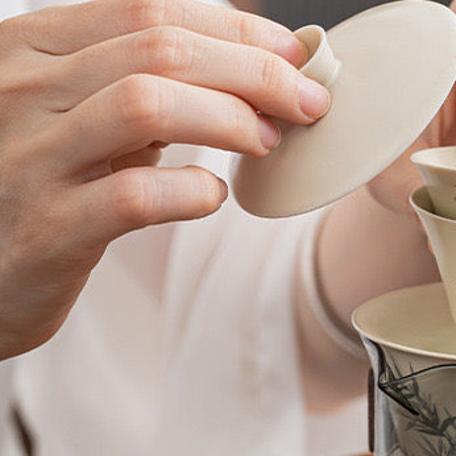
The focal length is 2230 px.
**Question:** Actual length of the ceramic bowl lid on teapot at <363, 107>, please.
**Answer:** ~3.2 inches.

